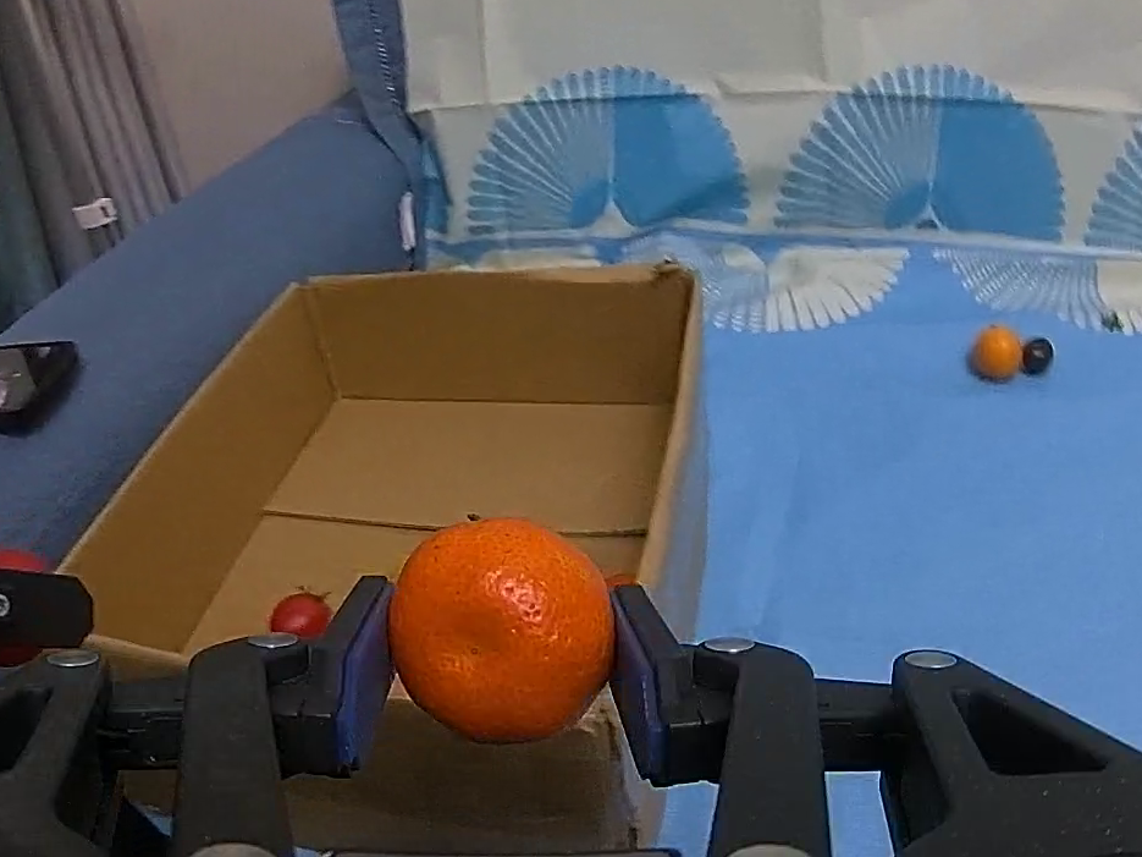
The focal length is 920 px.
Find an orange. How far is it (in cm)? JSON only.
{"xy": [501, 614], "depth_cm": 12.2}
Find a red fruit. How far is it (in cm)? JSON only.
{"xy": [291, 608], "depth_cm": 47.7}
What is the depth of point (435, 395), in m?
0.667
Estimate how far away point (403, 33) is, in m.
0.864
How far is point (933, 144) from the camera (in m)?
0.731
